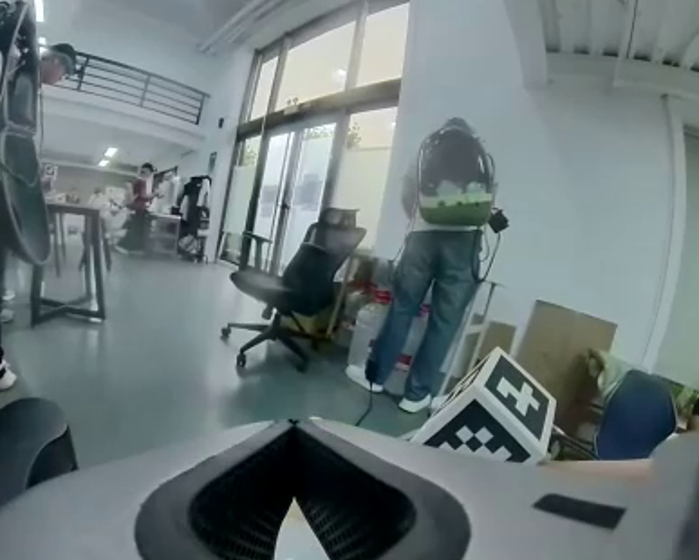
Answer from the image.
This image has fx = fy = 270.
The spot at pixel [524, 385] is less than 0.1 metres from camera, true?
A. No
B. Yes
A
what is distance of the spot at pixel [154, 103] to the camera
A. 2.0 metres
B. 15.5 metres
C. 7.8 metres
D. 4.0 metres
D
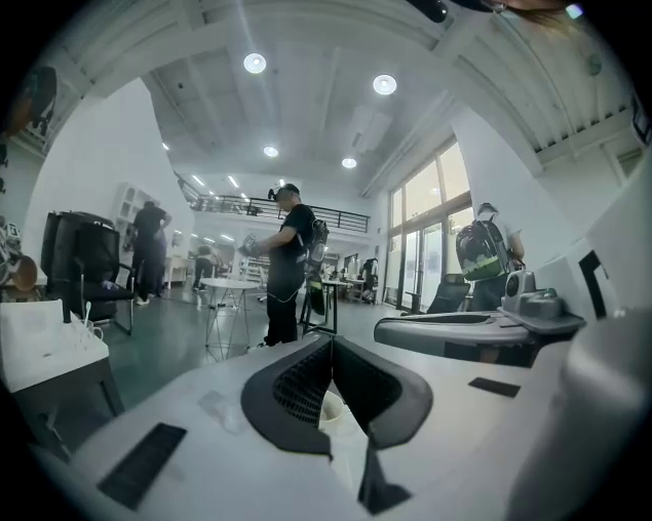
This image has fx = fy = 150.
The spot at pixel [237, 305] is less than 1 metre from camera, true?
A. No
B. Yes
A
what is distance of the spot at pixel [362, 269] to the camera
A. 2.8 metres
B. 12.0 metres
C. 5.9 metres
C
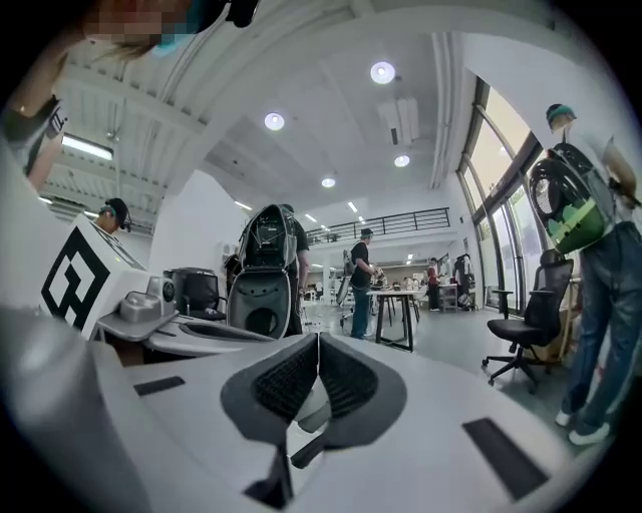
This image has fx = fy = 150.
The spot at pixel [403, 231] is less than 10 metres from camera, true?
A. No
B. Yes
B
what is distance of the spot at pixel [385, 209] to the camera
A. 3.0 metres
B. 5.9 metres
B
